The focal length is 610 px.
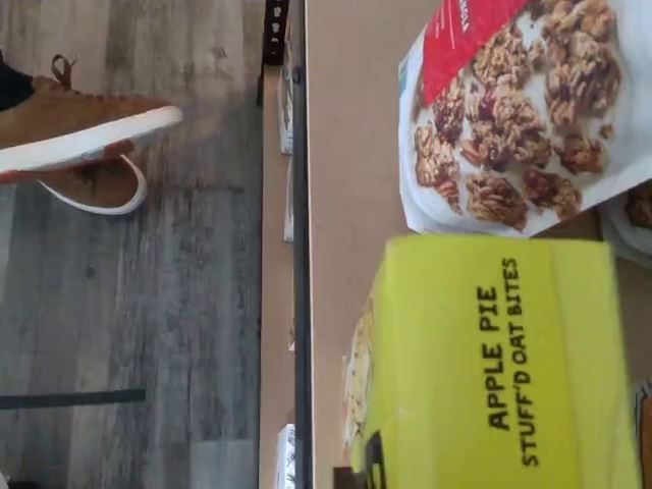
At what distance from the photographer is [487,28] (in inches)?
9.12

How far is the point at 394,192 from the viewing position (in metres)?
0.306

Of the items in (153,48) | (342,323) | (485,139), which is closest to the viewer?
(485,139)

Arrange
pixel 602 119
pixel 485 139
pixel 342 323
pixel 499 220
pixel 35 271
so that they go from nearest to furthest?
pixel 602 119
pixel 485 139
pixel 499 220
pixel 342 323
pixel 35 271

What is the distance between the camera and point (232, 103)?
3.785 ft

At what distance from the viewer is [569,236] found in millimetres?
313

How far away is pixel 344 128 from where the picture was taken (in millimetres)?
314

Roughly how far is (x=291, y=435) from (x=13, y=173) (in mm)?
558

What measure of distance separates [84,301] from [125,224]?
144 mm

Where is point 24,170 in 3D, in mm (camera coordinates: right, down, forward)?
(-447, -123, 893)

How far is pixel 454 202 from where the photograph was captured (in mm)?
264

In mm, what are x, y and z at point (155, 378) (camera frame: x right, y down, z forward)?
(-281, 192, 965)

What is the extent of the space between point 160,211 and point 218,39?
37.7cm

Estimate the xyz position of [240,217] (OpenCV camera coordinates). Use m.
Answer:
(-0.165, -0.067, 1.079)

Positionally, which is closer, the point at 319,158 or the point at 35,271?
the point at 319,158

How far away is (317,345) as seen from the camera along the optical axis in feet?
0.905

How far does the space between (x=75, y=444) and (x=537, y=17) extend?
914 millimetres

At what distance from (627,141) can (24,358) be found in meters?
0.964

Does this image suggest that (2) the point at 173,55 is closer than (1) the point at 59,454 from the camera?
No

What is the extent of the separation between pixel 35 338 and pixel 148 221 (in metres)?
0.254

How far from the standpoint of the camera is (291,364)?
3.066 ft

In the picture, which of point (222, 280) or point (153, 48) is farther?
point (153, 48)

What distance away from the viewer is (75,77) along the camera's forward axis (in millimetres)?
1123
